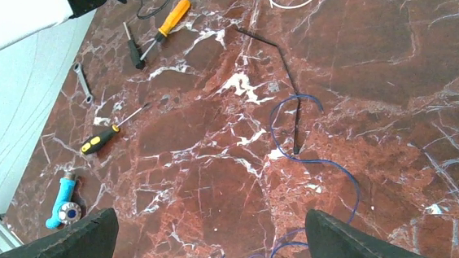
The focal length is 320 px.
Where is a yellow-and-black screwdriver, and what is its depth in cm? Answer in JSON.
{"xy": [106, 137], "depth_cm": 56.7}
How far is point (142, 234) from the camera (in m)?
0.476
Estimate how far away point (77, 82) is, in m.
0.700
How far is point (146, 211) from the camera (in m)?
0.485
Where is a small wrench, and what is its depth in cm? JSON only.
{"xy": [81, 79], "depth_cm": 68.3}
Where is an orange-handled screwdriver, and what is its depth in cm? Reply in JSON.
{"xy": [166, 23], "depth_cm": 55.7}
